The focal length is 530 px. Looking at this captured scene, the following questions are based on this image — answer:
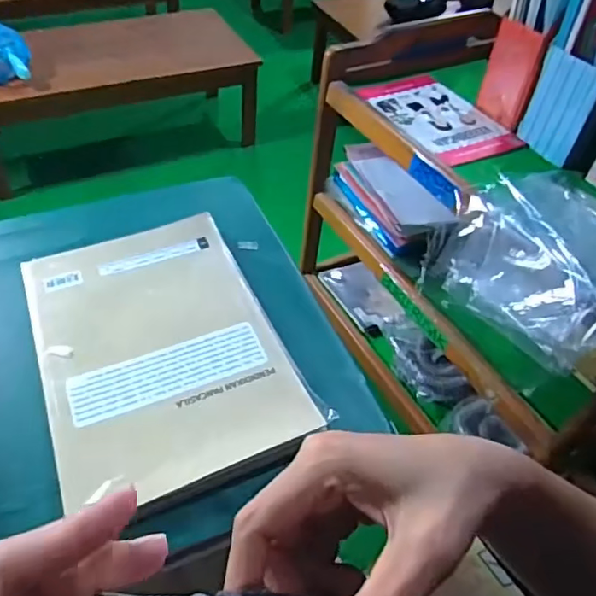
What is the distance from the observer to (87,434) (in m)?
0.43

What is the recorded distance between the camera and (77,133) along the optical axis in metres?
1.81

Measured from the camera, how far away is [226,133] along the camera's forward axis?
1.90 meters

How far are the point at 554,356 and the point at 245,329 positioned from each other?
0.42m

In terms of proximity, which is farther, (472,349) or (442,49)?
(442,49)

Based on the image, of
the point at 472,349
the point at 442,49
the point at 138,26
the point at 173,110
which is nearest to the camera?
the point at 472,349

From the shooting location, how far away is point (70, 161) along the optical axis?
1.89m

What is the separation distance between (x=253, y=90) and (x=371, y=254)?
94.7 cm

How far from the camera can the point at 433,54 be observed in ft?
3.73

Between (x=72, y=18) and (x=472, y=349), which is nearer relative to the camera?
(x=472, y=349)

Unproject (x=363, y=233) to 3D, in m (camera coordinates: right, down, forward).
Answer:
(0.139, -0.138, 1.125)

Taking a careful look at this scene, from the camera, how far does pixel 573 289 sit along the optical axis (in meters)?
0.68

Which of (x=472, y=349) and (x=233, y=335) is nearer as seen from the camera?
(x=233, y=335)

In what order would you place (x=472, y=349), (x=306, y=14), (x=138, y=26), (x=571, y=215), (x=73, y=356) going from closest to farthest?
(x=73, y=356), (x=571, y=215), (x=472, y=349), (x=138, y=26), (x=306, y=14)

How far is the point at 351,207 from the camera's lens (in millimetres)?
1130

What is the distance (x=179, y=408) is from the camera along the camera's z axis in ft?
1.49

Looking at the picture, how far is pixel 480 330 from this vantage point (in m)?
0.92

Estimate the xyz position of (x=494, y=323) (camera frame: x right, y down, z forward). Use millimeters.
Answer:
(269, 34, 738)

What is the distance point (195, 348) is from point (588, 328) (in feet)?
1.57

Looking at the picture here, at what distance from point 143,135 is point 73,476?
1819 mm

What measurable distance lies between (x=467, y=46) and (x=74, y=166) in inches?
56.60

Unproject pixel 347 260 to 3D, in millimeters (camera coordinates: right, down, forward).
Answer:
(119, -94, 1294)

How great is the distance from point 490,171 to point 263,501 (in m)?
0.73
